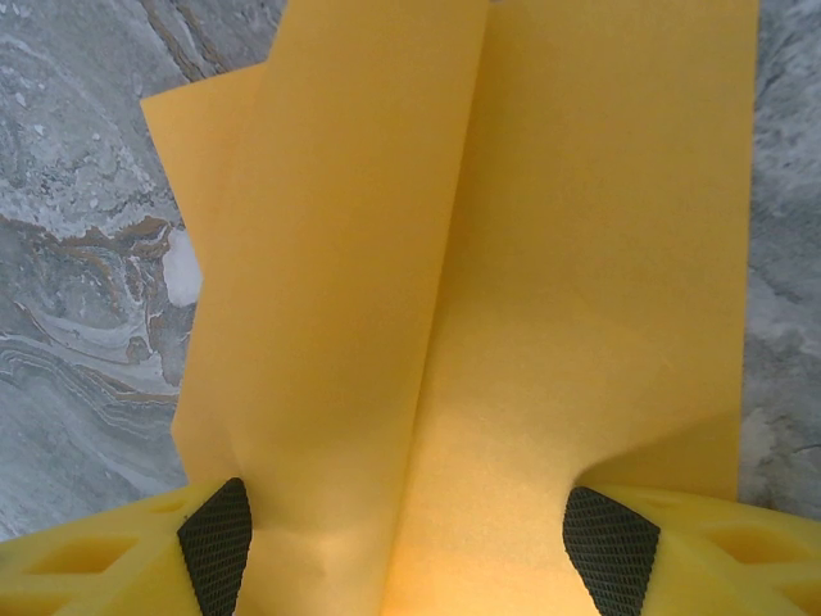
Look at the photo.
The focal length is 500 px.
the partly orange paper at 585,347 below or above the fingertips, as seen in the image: above
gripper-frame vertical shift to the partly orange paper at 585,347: up 1.3in
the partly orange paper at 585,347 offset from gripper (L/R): right 1.0in
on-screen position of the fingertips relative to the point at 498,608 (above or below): above
